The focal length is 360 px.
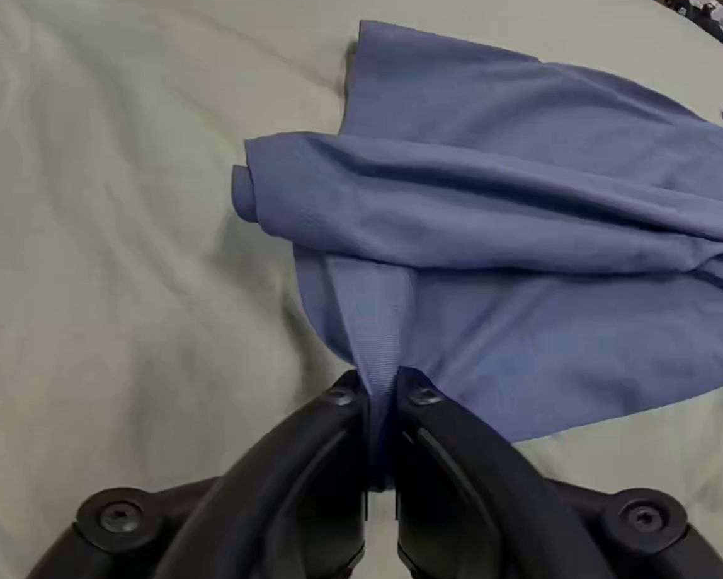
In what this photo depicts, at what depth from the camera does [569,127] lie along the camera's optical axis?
18.6 centimetres

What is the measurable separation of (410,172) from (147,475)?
16.7 cm

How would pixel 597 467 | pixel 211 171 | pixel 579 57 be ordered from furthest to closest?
1. pixel 579 57
2. pixel 211 171
3. pixel 597 467

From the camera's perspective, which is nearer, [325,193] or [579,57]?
[325,193]

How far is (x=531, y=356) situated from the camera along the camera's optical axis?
13.8 cm

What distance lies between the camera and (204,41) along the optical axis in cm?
20.2

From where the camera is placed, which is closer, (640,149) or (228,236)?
(228,236)

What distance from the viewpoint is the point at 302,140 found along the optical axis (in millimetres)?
147

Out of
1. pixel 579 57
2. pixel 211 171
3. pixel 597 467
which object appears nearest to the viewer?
pixel 597 467

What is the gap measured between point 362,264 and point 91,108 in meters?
0.207

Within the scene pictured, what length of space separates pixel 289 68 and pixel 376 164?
11.4 centimetres

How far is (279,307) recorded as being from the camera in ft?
0.472

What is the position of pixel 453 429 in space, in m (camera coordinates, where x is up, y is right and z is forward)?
(-0.033, 0.021, 0.079)

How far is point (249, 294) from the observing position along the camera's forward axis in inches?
5.67

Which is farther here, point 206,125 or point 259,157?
point 206,125

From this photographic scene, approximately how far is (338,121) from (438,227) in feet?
0.301

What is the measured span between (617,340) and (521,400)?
0.192 feet

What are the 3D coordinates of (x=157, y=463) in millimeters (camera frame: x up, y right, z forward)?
(-71, -77, 117)

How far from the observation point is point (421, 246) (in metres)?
0.136

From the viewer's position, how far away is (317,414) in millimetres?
89

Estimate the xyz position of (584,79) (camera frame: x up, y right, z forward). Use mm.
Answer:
(146, 165, 195)

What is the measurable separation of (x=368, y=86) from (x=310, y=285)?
0.437 feet

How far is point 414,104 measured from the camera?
0.182 metres
